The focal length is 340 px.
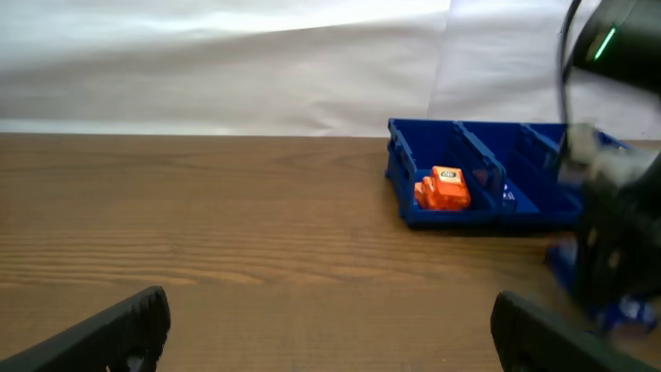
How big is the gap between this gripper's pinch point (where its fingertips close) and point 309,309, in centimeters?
21.4

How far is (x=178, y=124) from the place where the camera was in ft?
1.977

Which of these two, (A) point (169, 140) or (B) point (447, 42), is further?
(A) point (169, 140)

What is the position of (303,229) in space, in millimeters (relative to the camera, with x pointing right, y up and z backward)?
(-23, -50, -391)

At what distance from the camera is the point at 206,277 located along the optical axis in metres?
0.326

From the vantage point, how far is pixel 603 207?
226mm

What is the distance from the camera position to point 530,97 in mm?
589

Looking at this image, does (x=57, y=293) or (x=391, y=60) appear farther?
(x=391, y=60)

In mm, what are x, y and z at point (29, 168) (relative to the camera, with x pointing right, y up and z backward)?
(-438, 27, -494)

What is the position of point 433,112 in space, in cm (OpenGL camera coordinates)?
(19.6, 13.4, -59.7)

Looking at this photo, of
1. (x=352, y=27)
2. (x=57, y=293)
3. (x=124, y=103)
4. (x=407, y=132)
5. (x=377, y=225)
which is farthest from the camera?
(x=124, y=103)

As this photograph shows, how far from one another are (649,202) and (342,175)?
344 mm

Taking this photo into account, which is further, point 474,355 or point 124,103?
point 124,103

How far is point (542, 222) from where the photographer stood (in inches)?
15.11

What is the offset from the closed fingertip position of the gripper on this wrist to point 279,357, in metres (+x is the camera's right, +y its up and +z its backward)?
(-0.034, -0.097, -0.163)

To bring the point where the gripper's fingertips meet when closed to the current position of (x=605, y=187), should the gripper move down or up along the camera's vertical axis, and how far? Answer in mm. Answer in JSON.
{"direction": "up", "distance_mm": 35}

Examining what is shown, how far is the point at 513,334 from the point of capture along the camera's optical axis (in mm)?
81

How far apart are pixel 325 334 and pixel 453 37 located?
1.598 feet

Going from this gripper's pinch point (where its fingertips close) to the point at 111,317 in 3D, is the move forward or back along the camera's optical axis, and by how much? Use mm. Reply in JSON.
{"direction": "back", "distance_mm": 19}

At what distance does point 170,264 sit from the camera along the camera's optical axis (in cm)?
34.0

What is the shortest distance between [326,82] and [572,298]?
44.3 cm

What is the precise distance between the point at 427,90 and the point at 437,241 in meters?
0.303

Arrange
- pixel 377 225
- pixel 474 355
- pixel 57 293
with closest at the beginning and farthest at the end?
pixel 474 355 → pixel 57 293 → pixel 377 225

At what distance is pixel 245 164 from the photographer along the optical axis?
1.718 ft

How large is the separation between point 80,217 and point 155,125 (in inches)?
9.94

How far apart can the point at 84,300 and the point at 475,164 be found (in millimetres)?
437

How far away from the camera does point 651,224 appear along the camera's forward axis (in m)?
0.204
